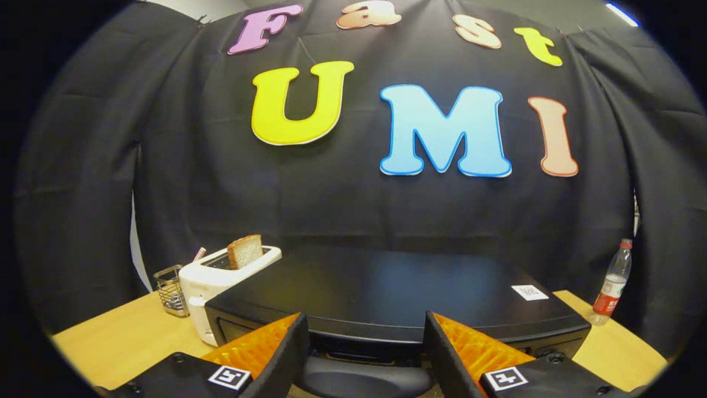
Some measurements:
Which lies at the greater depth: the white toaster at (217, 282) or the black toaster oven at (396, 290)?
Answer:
The white toaster is more distant.
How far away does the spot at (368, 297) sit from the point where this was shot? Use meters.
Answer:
Approximately 0.192 m.
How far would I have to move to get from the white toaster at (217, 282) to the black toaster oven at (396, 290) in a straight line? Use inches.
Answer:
Best guess: 9.3 in.
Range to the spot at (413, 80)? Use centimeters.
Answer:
It's roughly 58.3 cm from the lens.
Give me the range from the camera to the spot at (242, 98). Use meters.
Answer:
0.641 m from the camera.
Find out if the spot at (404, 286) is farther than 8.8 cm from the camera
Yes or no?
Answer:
yes
